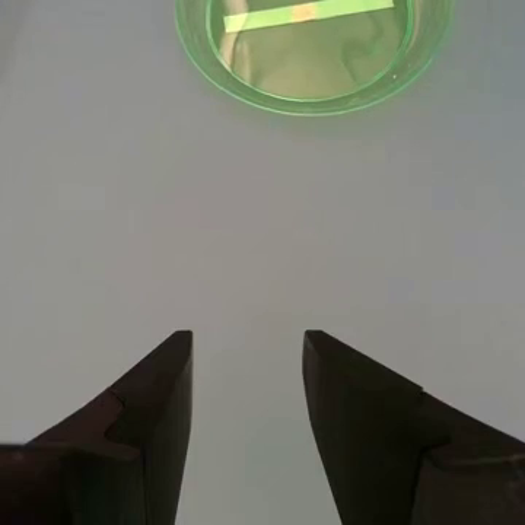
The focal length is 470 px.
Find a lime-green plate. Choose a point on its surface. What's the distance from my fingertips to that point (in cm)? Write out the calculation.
Where the fingertips would meet: pixel (246, 350), depth ≈ 11.0 cm
Lime-green plate: pixel (311, 53), depth ≈ 26.9 cm
Ahead = object depth − fingertip depth = 26.9 − 11.0 = 15.9 cm
Right of the fingertips ≈ 5.2 cm
Down from the fingertips ≈ -14.2 cm
Distance = √(ahead² + right² + down²) = √(15.9² + 5.2² + (-14.2)²) = 21.9 cm
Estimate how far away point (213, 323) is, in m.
0.24
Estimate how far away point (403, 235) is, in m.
0.24
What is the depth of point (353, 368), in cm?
8.4
